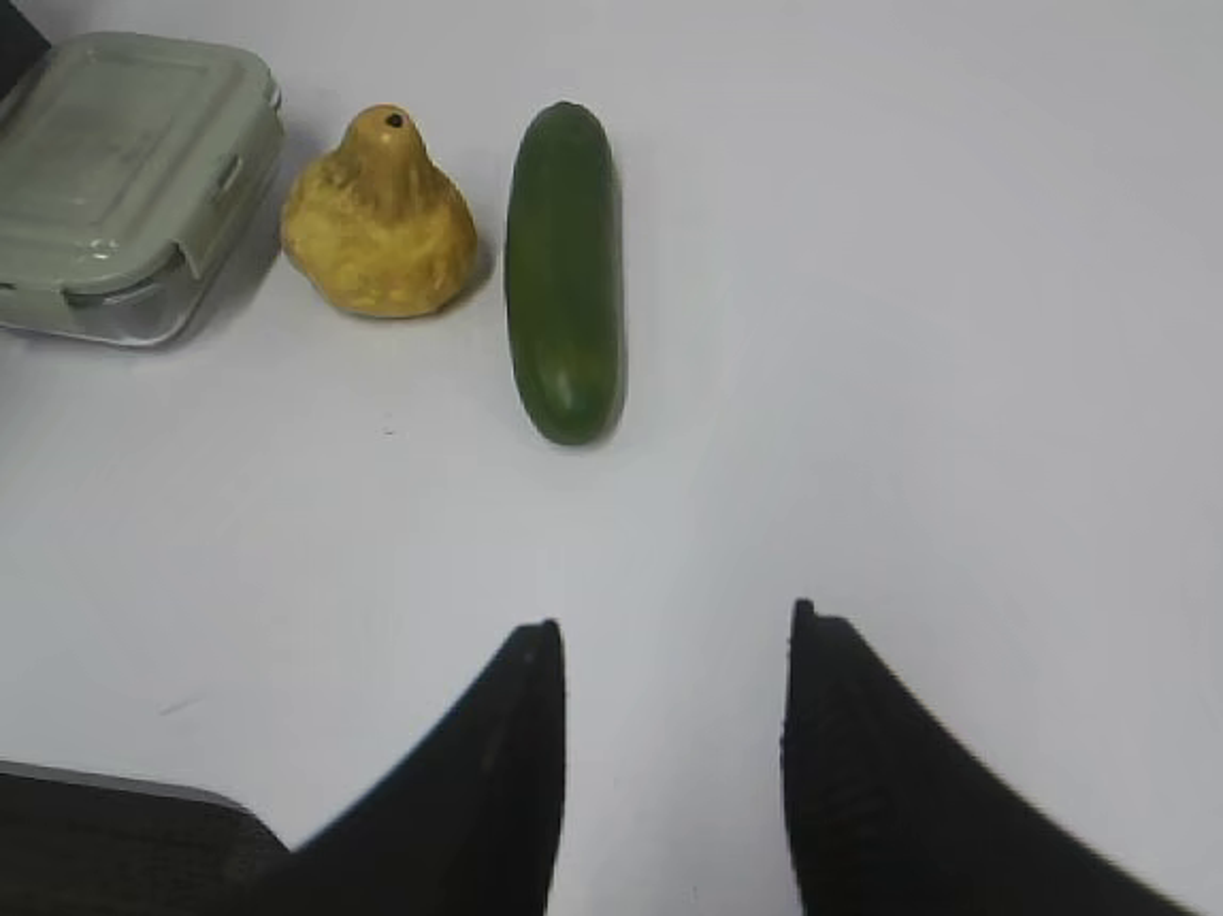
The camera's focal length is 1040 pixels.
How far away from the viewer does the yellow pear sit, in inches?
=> In this image, the depth of the yellow pear is roughly 15.3 inches.
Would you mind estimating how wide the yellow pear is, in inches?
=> The breadth of the yellow pear is about 2.5 inches.
